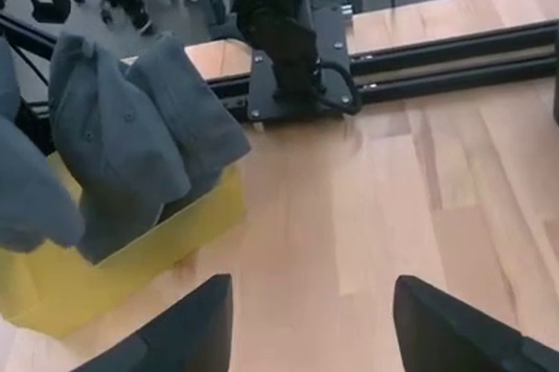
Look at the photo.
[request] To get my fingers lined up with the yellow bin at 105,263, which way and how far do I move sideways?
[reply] Left by 6.5 in
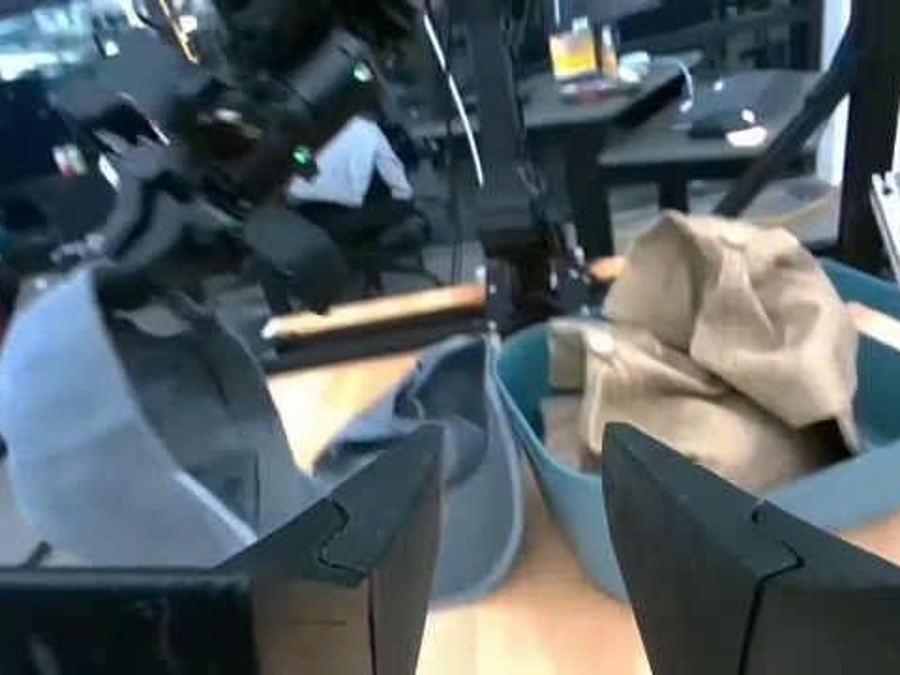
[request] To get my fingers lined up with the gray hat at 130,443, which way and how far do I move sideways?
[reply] Left by 6.0 in
